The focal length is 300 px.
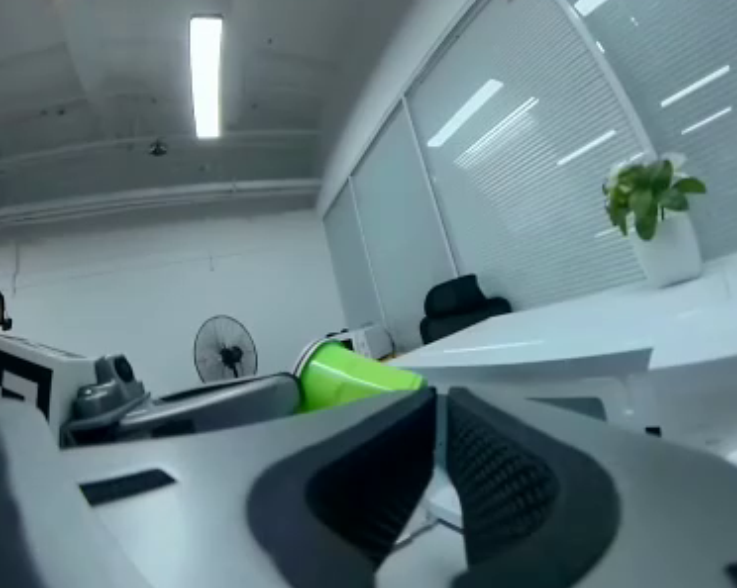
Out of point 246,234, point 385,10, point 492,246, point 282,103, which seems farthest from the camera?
point 246,234

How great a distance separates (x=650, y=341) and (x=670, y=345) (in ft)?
0.06

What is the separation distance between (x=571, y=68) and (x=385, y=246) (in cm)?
172.4

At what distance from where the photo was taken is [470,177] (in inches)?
51.16

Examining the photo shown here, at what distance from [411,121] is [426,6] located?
72.7 cm

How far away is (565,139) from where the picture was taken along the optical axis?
0.81 meters

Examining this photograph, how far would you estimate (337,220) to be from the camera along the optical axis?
3.17m

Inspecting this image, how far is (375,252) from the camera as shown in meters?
2.44

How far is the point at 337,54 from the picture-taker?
244.4 centimetres

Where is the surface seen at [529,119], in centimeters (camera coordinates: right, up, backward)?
(61.0, 68.0, -91.7)

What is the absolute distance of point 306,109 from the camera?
313.4 cm

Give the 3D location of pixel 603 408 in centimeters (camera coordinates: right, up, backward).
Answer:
(15.8, -8.9, -16.6)

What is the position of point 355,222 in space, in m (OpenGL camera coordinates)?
(-0.131, 0.642, -2.706)

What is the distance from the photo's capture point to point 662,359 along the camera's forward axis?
0.342 ft

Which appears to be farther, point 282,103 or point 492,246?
point 282,103

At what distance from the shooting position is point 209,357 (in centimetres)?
303.1

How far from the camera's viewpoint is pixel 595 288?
0.85 m

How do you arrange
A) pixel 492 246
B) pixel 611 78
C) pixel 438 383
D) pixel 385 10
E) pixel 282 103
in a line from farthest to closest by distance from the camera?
1. pixel 282 103
2. pixel 385 10
3. pixel 492 246
4. pixel 611 78
5. pixel 438 383

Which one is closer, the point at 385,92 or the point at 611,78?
the point at 611,78

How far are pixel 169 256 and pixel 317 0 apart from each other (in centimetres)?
299.4

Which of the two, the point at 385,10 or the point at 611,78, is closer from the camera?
the point at 611,78

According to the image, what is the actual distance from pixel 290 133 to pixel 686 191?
11.802 ft

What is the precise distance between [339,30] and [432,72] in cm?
157.1
